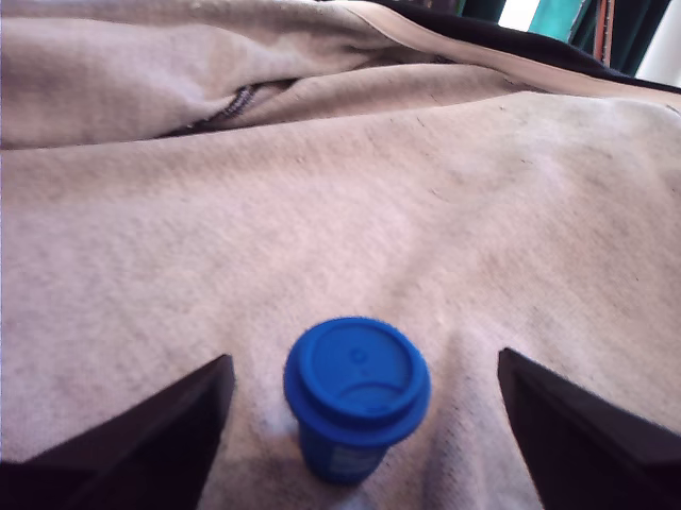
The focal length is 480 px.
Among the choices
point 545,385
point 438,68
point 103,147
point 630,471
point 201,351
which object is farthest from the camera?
point 438,68

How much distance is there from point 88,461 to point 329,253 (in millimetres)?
137

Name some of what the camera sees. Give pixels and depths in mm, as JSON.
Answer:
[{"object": "grey fleece cloth", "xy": [351, 213], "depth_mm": 230}, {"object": "blue coffee capsule", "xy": [355, 409], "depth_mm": 108}]

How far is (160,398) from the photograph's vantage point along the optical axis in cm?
10.3

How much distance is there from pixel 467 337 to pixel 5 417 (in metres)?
0.149

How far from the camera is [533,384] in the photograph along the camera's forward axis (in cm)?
10.8

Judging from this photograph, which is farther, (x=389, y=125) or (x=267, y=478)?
(x=389, y=125)

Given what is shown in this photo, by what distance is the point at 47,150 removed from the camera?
0.223m

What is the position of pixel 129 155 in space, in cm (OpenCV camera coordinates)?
(-10.2, -4.6, 23.0)

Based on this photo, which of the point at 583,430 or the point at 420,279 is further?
the point at 420,279

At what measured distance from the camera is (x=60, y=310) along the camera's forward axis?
16.7 cm

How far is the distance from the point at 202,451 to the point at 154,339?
6.3 centimetres

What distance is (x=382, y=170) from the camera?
0.845ft

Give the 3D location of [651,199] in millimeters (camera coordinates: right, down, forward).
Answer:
(147, -26, 232)

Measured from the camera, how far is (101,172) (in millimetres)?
223

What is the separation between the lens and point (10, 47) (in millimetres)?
220

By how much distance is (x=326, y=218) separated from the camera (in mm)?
226

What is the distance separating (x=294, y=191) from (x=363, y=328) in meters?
0.125
